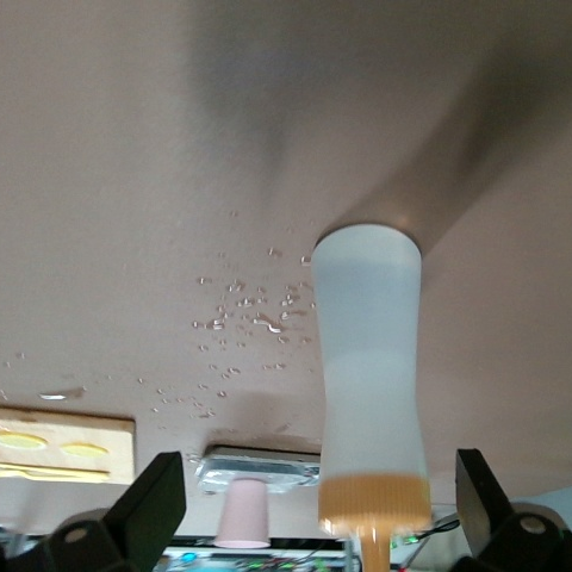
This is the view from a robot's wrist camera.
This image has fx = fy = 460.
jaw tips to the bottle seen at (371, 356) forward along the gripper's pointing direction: 7.9 cm
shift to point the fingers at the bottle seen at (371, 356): right 2.2 cm and up 1.5 cm
